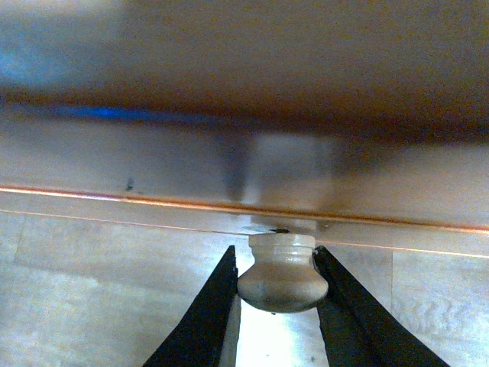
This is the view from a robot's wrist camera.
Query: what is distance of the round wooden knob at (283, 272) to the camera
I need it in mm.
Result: It's roughly 80 millimetres from the lens.
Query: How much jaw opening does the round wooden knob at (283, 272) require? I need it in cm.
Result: 2.0 centimetres, roughly.
